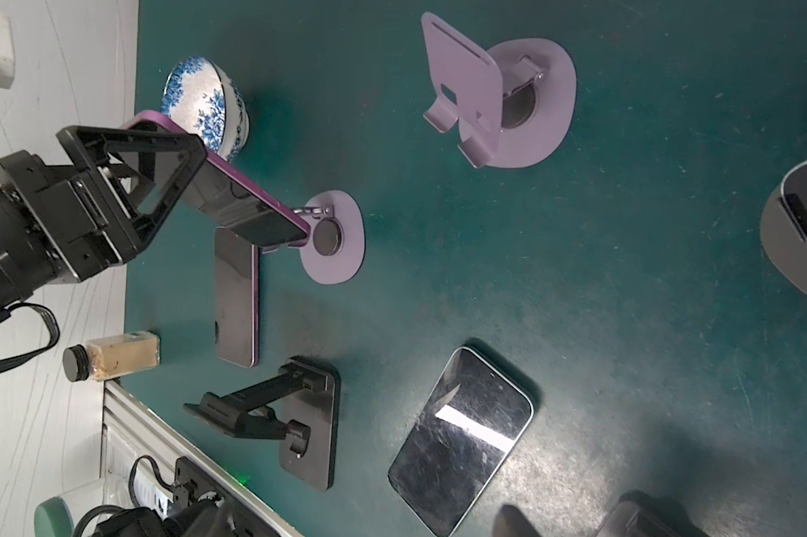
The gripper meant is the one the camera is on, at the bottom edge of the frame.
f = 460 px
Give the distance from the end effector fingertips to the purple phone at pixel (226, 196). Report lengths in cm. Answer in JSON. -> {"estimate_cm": 28.4}
